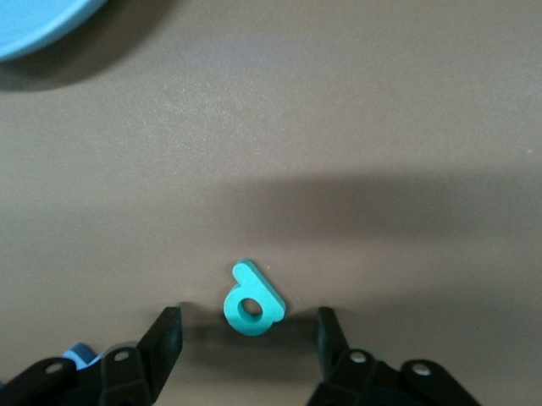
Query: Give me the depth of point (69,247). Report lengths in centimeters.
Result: It's 15.9cm away.
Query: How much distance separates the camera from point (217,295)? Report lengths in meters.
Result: 0.156m or so.
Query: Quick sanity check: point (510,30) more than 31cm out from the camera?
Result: no
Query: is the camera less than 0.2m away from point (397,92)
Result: yes
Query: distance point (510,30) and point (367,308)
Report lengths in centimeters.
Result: About 13.0cm, straight-line.
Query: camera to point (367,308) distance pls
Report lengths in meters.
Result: 0.150m.
